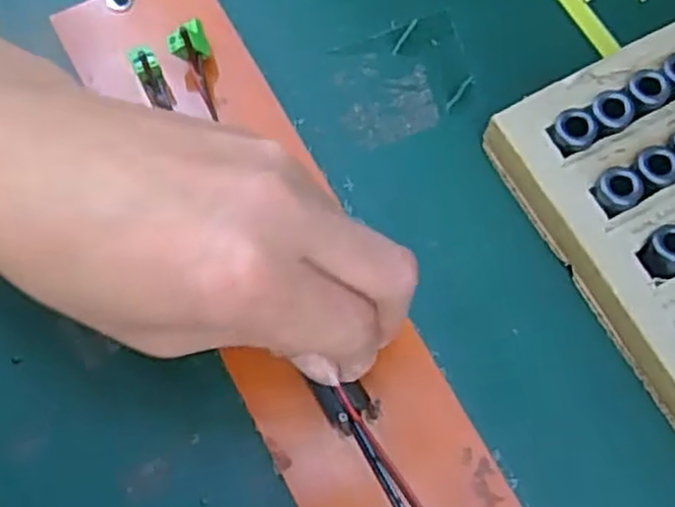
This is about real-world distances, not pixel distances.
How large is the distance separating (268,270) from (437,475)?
12.8cm

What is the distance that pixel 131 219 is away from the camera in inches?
8.36

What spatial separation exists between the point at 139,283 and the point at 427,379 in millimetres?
133

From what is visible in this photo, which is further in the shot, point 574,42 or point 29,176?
point 574,42

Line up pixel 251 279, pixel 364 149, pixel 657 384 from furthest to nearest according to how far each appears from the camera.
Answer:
pixel 364 149
pixel 657 384
pixel 251 279

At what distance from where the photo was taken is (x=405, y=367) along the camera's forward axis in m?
0.30

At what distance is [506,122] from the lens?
1.059 feet

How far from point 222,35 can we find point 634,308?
0.21 meters

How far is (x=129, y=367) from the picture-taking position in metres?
0.32

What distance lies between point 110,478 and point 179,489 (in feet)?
0.09

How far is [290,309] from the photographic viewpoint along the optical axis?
8.64 inches

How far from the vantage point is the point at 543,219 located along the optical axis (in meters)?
0.32

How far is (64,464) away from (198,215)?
14.5cm

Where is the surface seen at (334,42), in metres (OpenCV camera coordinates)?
(-0.001, -0.099, 0.365)

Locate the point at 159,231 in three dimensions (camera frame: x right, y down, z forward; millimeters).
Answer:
(-48, -6, 211)

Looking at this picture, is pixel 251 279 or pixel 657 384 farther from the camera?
pixel 657 384

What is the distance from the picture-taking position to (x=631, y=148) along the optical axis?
1.040 feet

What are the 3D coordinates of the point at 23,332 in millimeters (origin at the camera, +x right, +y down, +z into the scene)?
(-126, 32, 319)

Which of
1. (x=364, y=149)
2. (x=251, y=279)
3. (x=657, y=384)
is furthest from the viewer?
(x=364, y=149)

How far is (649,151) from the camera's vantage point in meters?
0.31

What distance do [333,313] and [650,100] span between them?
177mm

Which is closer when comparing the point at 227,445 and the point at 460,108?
the point at 227,445

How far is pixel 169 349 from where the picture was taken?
24.2 centimetres
